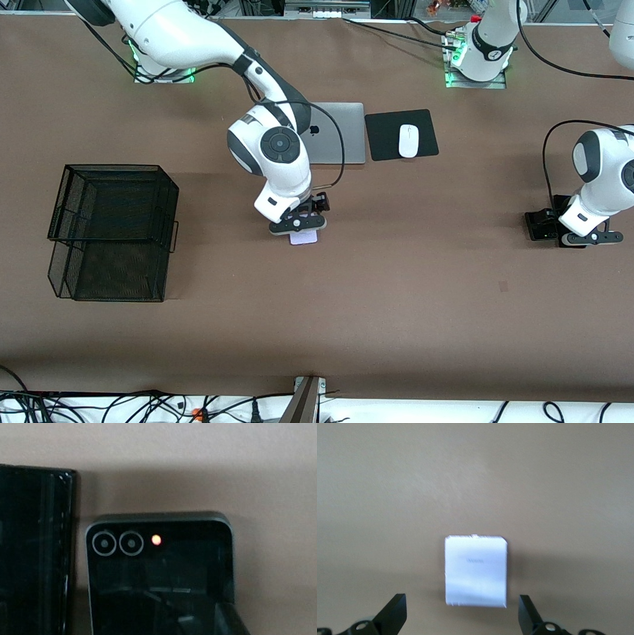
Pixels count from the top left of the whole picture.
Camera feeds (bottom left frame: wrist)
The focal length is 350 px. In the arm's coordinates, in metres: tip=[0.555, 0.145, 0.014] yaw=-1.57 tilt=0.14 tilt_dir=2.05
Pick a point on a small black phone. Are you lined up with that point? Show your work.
Small black phone: pixel (158, 596)
Spot straight below the gripper: (114, 604)
Gap right in the image ≈ 0.021 m
Gap up in the image ≈ 0.004 m
Image right, in the arm's axes = (cos(yaw), sin(yaw)) = (cos(-1.57), sin(-1.57)) = (0.001, -1.000)
Image up, in the arm's axes = (-sin(yaw), cos(yaw)) = (1.000, 0.001)
Move = gap right × image right + gap up × image up = 0.021 × (0.001, -1.000) + 0.004 × (1.000, 0.001) = (0.004, -0.021) m
Goal = tip + move = (0.555, 0.145) + (0.004, -0.021) = (0.559, 0.124) m
Distance to move = √(0.004² + (-0.021)²) = 0.021 m
Lined up (within 0.02 m)? 0.021 ≥ 0.02, so no
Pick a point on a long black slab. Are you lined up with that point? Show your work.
Long black slab: pixel (4, 564)
Spot straight below the gripper: (114, 604)
Gap right in the image ≈ -0.058 m
Gap up in the image ≈ 0.016 m
Image right, in the arm's axes = (cos(yaw), sin(yaw)) = (cos(-1.57), sin(-1.57)) = (0.001, -1.000)
Image up, in the arm's axes = (-sin(yaw), cos(yaw)) = (1.000, 0.001)
Move = gap right × image right + gap up × image up = -0.058 × (0.001, -1.000) + 0.016 × (1.000, 0.001) = (0.016, 0.058) m
Goal = tip + move = (0.555, 0.145) + (0.016, 0.058) = (0.571, 0.203) m
Distance to move = √(0.016² + 0.058²) = 0.060 m
Lined up (within 0.02 m)? 0.060 ≥ 0.02, so no
